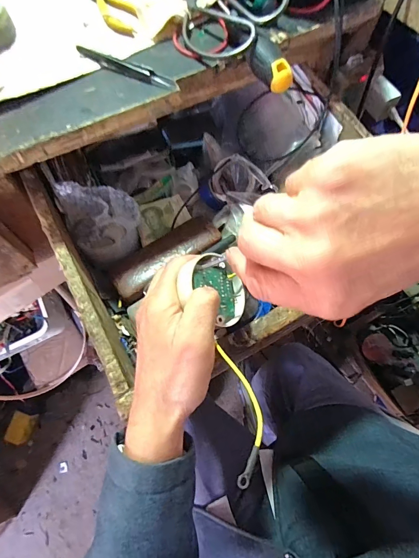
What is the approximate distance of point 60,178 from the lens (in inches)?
16.38

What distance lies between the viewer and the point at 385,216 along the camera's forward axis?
14.8 centimetres

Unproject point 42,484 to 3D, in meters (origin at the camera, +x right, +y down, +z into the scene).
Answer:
(-0.455, 0.561, 0.898)

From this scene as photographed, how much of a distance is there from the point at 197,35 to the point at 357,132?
0.218 meters

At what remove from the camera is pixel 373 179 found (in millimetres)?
148

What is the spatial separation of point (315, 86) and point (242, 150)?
0.399 feet

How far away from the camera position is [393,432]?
17.76 inches

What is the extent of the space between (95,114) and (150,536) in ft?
1.119

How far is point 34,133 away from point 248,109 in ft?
0.969

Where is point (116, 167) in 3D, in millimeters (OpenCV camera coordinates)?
(-120, -143, 423)

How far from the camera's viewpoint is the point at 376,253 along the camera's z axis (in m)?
0.152

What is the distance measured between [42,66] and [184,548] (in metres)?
0.438

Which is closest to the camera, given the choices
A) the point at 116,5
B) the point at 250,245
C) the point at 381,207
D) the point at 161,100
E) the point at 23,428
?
the point at 381,207

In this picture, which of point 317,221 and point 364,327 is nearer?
point 317,221

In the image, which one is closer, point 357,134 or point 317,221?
point 317,221

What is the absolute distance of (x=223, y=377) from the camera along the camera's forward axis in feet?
3.353

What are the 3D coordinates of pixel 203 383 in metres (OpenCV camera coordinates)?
(-0.004, 0.074, 0.236)

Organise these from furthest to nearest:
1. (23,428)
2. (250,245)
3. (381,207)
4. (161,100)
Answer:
(23,428)
(161,100)
(250,245)
(381,207)

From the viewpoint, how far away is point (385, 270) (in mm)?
156

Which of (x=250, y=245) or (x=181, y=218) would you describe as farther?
(x=181, y=218)

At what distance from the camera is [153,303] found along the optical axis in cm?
25.5

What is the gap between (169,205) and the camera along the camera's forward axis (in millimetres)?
464

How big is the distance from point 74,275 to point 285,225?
0.798ft
